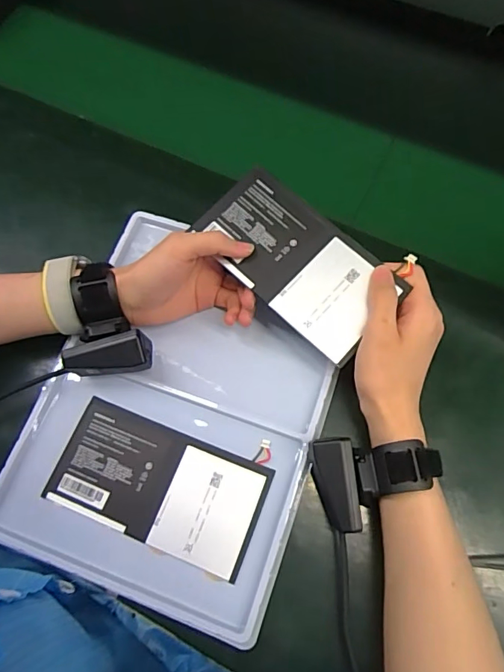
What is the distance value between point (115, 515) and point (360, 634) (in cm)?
21.0

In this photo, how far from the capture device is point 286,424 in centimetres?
39.6

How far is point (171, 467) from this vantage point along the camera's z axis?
1.296 ft

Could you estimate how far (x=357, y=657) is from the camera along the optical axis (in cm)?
34.2

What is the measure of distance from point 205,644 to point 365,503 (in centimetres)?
16.4

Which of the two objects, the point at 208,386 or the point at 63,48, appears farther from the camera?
the point at 63,48

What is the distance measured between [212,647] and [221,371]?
0.22 meters

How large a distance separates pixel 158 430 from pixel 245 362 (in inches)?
3.83

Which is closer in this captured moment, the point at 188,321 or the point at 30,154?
the point at 188,321

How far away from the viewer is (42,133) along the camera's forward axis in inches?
20.78

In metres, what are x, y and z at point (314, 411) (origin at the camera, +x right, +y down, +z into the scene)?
(0.053, 0.064, 0.399)

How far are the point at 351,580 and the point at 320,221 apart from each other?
0.946 feet

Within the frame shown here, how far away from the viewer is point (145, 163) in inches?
19.94

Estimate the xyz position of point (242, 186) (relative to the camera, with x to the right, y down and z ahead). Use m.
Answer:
(-0.008, -0.131, 0.409)

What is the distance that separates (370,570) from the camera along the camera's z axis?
1.171 ft

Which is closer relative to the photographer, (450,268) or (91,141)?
(450,268)

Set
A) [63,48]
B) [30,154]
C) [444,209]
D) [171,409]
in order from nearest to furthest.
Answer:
1. [171,409]
2. [444,209]
3. [30,154]
4. [63,48]

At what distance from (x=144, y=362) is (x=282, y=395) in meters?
0.12

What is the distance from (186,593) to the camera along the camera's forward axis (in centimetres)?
36.2

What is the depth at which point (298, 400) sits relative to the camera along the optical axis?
40.4 centimetres

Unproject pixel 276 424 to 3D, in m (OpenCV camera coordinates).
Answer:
(0.021, 0.075, 0.397)

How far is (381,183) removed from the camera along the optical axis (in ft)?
1.60

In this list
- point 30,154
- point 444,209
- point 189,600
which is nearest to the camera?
point 189,600
